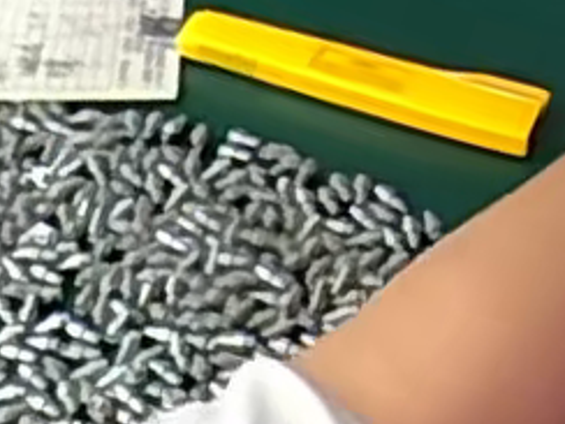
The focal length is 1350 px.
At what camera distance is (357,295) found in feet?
1.155

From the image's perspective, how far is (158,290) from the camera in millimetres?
359

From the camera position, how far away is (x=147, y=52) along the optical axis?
1.380ft

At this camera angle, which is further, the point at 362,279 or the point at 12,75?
the point at 12,75

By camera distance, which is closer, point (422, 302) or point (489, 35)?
point (422, 302)

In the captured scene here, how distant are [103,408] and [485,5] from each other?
0.890 feet

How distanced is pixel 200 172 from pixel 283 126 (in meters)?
0.041

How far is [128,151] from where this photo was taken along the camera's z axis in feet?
1.291

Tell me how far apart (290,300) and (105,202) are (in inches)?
2.51

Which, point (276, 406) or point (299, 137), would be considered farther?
point (299, 137)

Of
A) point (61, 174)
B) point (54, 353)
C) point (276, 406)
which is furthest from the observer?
point (61, 174)

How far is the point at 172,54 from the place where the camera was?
1.376 feet

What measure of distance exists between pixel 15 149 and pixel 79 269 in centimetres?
5.0

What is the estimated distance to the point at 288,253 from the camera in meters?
0.362

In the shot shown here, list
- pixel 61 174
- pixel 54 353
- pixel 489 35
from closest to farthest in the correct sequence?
pixel 54 353 < pixel 61 174 < pixel 489 35

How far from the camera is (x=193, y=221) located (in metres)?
0.373

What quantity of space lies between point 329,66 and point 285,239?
0.061 meters

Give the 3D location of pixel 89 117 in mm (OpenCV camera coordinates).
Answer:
(-57, -28, 404)

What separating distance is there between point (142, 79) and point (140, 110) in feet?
0.040

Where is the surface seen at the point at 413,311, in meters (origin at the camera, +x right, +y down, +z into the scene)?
(0.022, 0.017, 0.232)

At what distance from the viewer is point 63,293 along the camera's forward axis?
36.3cm

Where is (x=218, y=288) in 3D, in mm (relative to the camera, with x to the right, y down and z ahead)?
(-17, 20, 356)

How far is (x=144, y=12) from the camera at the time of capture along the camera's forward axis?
43.4 centimetres
